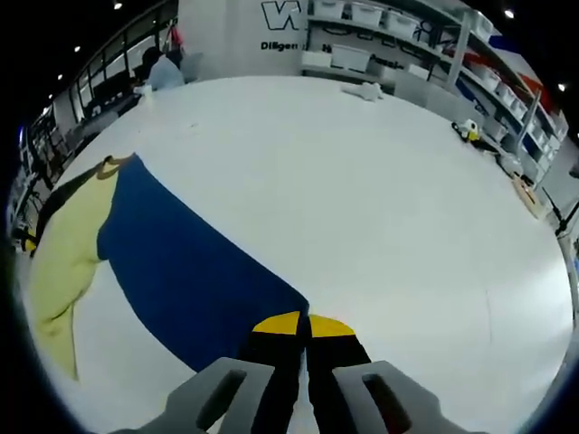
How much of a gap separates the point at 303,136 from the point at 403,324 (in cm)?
28.9

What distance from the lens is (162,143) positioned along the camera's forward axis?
0.271m

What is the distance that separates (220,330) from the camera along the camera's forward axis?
0.108 m

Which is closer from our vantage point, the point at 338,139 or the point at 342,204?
the point at 342,204

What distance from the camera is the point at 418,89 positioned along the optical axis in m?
1.178

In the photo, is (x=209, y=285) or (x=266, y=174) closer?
(x=209, y=285)

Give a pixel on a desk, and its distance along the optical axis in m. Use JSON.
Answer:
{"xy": [317, 181], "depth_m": 0.220}

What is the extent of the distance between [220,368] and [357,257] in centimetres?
14.2

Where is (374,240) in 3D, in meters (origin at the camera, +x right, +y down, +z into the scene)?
(0.073, 0.013, 0.177)

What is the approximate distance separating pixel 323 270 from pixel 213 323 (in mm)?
96

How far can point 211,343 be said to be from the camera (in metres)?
0.101

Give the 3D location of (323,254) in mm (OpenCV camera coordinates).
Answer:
(20, 24, 165)

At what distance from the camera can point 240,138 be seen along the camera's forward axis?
0.272m

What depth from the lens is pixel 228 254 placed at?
0.481 ft

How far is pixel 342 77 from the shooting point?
5.354ft

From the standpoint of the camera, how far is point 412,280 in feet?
0.504

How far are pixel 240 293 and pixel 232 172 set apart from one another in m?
0.155

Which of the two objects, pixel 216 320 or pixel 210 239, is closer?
pixel 216 320
